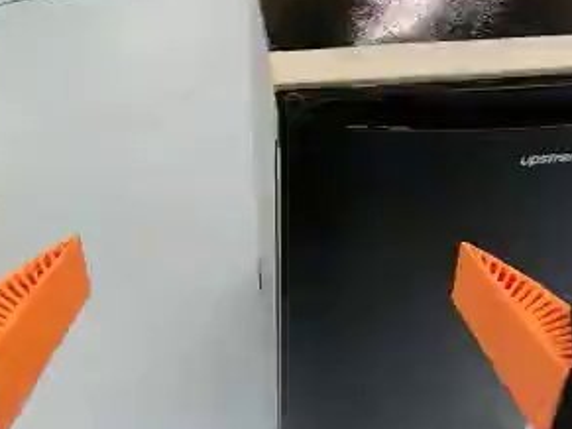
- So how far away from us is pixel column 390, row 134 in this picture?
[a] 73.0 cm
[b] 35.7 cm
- b
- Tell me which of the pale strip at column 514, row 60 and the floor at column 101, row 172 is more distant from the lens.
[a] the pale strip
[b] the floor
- b
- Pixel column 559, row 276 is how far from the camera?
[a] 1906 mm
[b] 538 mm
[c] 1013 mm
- b
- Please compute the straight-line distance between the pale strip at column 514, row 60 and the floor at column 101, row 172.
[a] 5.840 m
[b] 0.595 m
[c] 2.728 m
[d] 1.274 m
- d
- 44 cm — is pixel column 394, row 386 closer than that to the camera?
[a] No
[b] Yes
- a
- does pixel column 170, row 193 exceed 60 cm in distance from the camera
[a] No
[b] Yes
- b
